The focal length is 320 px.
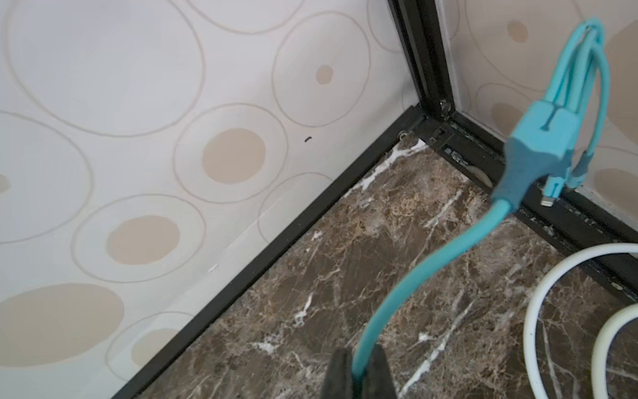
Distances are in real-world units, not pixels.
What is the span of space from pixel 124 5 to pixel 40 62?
2.28 inches

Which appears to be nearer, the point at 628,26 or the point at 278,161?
the point at 628,26

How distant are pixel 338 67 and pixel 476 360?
25.9cm

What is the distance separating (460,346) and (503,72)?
21.5 cm

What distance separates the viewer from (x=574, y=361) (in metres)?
0.199

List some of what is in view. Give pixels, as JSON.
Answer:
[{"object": "teal cable", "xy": [446, 259]}]

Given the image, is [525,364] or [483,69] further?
[483,69]

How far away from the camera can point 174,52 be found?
235 mm

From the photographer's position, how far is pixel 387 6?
0.925 ft

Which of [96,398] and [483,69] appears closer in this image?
[483,69]

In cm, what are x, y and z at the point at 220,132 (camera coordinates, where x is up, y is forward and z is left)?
(5.5, 29.0, 8.4)

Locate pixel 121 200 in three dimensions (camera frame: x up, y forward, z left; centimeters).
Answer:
(0.1, 28.9, 16.0)

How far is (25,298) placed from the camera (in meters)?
0.306

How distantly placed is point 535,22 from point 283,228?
311 mm

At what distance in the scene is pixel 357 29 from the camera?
11.20 inches

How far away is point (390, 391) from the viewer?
7.5cm

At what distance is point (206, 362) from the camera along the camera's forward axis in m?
0.352

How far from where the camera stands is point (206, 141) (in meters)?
0.289
